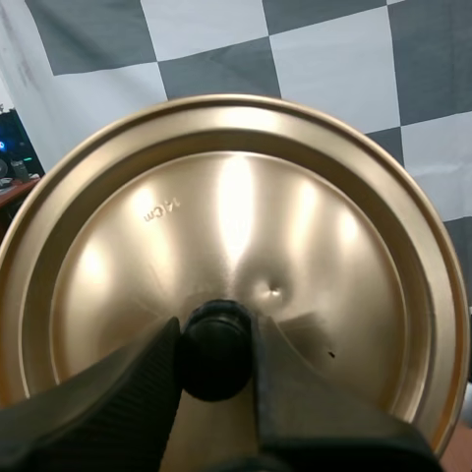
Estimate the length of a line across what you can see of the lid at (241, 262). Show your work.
Actual size ≈ 17.2 cm
Opposite edges: (5, 239), (462, 285)
Apparent size = √((462 - 5)² + (285 - 239)²) = 459 px
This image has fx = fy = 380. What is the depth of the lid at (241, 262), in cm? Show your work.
Depth = focal length · actual size / apparent size = 380 · 17.2 / 459 = 14.2 cm
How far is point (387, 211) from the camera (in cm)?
14.4
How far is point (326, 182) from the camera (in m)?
0.151
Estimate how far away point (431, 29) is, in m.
0.492
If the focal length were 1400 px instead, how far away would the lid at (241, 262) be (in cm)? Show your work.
Depth = focal length · actual size / apparent size = 1400 · 17.2 / 459 = 52.5 cm
